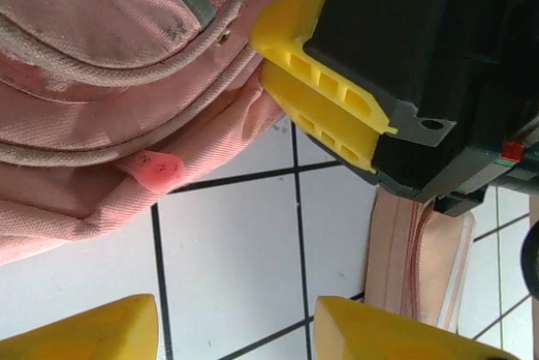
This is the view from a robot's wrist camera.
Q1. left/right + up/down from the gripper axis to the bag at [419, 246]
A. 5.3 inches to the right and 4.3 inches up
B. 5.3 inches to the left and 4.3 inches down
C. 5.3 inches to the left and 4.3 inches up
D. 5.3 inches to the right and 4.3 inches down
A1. D. 5.3 inches to the right and 4.3 inches down

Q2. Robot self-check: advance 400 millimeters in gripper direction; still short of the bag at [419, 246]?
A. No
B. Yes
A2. A. No

